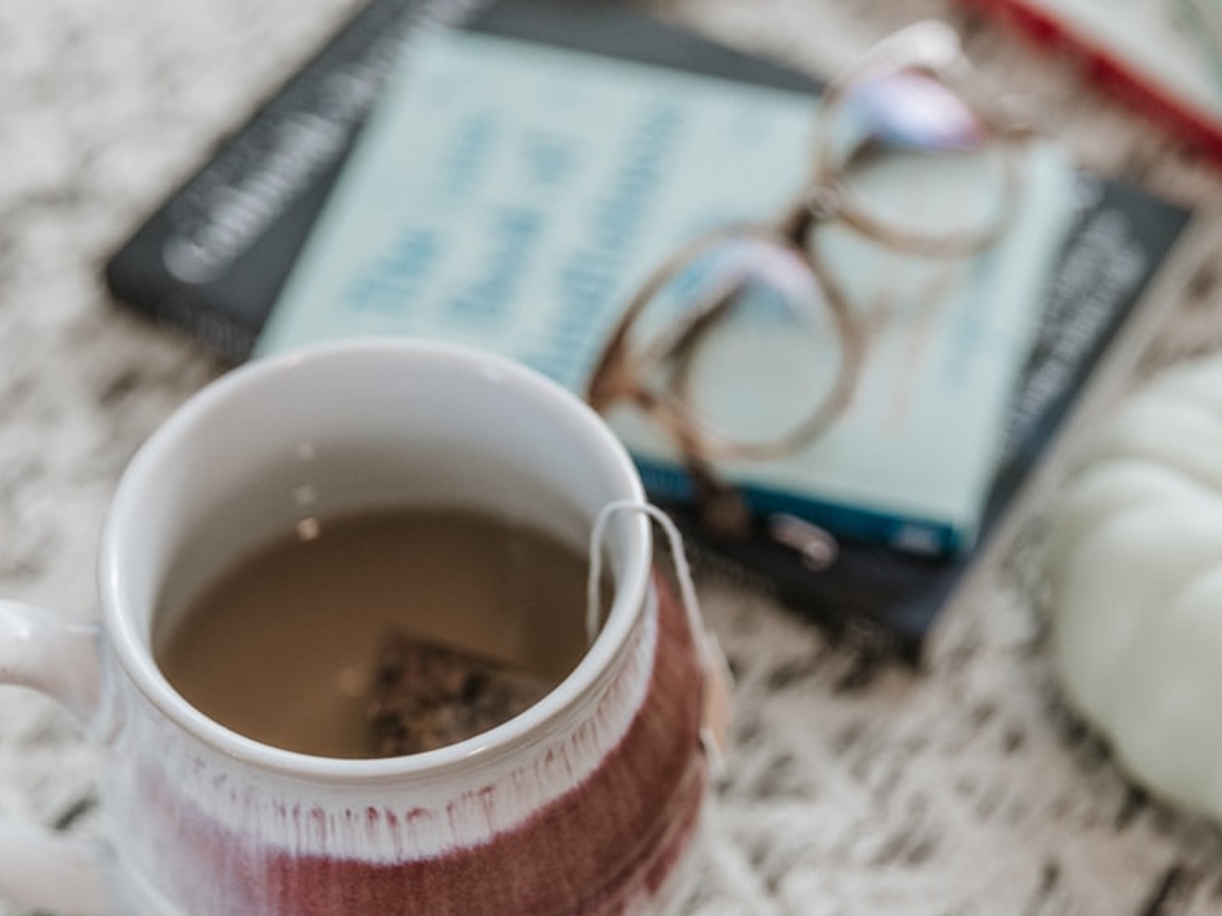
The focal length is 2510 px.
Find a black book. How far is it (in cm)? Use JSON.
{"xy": [1052, 385], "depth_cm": 57.3}
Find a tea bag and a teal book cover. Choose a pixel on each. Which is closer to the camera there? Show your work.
Tea bag: at (441, 695), depth ≈ 46.9 cm
Teal book cover: at (606, 206), depth ≈ 59.9 cm
Comparison: 46.9 < 59.9
Answer: tea bag
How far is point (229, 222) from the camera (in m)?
0.59
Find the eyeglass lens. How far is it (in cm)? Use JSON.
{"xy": [742, 340], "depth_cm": 58.4}
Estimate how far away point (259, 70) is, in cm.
64.3
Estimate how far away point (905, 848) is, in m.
0.51
